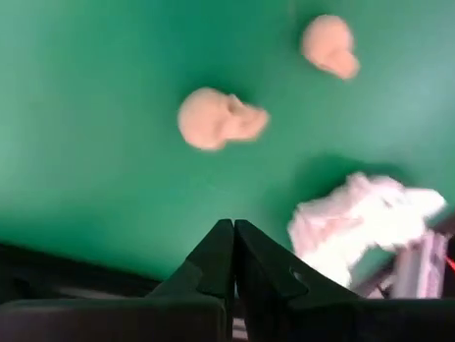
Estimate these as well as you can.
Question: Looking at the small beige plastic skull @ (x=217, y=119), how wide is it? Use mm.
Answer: The estimated width of the small beige plastic skull @ (x=217, y=119) is 24 mm.

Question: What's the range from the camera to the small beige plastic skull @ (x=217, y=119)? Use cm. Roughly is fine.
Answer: Looking through the camera, the small beige plastic skull @ (x=217, y=119) is about 12 cm away.

